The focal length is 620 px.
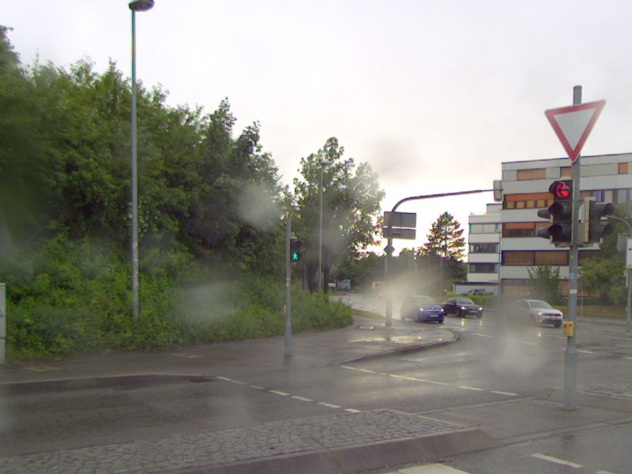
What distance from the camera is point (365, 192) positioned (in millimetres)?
47994

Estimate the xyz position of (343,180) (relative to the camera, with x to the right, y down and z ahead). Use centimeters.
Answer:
(211, -403, 4719)

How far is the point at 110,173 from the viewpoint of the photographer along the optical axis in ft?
63.0

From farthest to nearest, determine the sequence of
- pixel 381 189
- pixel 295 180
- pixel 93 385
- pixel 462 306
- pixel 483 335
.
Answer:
1. pixel 295 180
2. pixel 381 189
3. pixel 462 306
4. pixel 483 335
5. pixel 93 385

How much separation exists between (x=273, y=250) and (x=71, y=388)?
23.9m

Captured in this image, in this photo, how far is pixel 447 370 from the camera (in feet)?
40.8

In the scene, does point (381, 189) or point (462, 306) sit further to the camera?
point (381, 189)

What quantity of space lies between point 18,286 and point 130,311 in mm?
2504

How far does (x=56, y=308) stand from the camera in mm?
13523

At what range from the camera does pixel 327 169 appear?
166ft

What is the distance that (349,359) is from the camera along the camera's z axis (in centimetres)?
1405

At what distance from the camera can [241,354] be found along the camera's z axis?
13997 mm

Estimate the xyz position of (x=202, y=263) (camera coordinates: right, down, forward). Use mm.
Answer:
(-4076, 942, 22606)

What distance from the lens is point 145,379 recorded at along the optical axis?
1069cm

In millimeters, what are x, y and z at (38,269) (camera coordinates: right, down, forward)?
(-6417, 743, 14640)

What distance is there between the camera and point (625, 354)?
403 inches

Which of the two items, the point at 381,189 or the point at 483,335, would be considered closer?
the point at 483,335

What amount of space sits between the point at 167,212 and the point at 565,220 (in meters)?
16.1

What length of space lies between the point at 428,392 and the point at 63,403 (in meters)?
8.11

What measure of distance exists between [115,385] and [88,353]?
3.81 m

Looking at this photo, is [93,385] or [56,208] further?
[56,208]

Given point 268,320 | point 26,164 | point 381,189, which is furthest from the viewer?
point 381,189

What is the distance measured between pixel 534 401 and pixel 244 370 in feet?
18.1
